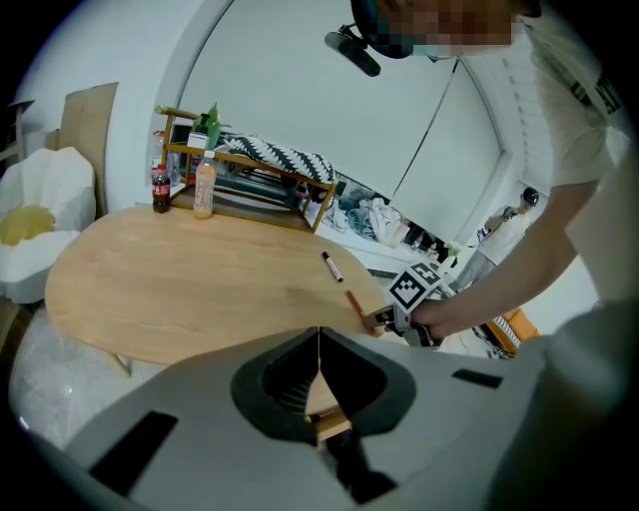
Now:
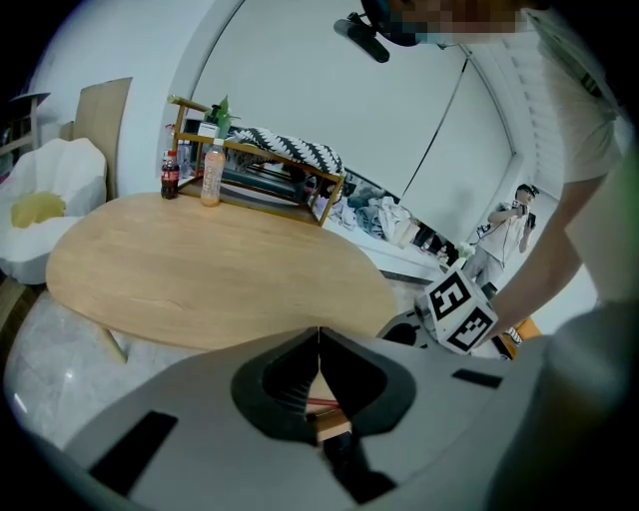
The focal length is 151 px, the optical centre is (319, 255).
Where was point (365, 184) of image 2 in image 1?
[355, 185]
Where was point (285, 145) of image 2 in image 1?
[276, 155]
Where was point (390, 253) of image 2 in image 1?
[382, 253]
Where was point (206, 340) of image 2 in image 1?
hidden
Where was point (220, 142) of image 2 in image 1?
[211, 154]
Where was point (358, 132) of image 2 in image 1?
[349, 135]
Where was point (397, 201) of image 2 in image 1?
[387, 202]
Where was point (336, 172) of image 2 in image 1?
[328, 180]
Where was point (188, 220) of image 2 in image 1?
[182, 235]
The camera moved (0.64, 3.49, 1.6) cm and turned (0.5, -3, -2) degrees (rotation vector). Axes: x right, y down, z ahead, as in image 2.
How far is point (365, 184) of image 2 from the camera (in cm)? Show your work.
Match in image 1: (355, 185)
Lens distortion: too large to triangulate
Depth by eye ≈ 132.9 cm
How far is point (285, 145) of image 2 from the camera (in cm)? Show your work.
Match in image 1: (276, 155)
Lens distortion: too large to triangulate
Depth by eye ≈ 42.3 cm
